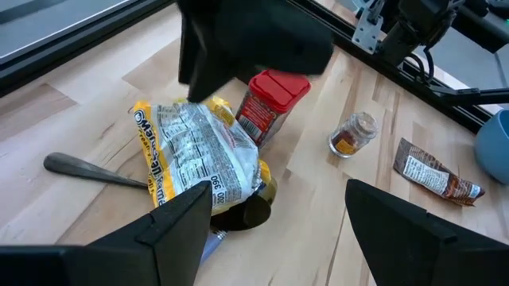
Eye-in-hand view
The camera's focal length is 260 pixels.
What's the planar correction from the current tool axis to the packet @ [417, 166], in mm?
233 mm to the right; 106 mm down.

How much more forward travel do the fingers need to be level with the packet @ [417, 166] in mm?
258 mm.

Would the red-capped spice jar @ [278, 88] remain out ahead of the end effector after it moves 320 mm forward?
No.

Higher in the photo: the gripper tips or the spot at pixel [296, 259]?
The gripper tips.

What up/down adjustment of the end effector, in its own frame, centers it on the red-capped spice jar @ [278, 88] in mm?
21 mm up.

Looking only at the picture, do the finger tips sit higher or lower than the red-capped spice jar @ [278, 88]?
Lower.

